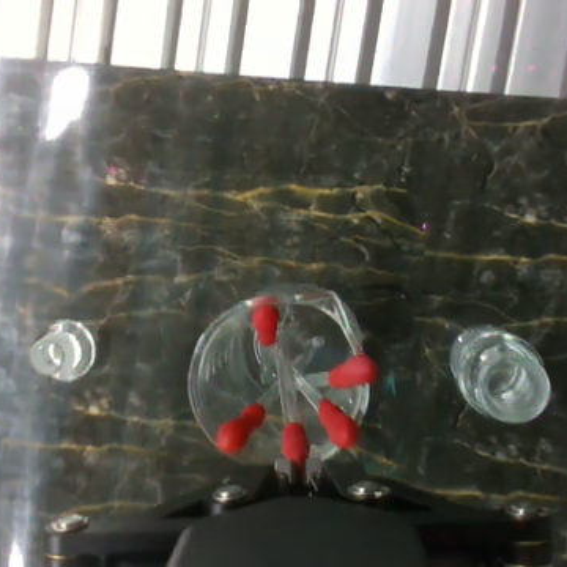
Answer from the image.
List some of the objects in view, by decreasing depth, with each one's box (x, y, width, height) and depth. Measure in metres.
- small clear glass bottle: [30, 320, 66, 61]; 0.463 m
- clear glass beaker: [187, 285, 183, 178]; 0.425 m
- small clear glass bottle: [450, 326, 101, 98]; 0.376 m
- red rubber bulb dropper: [318, 400, 41, 49]; 0.324 m
- red rubber bulb dropper: [328, 354, 50, 35]; 0.321 m

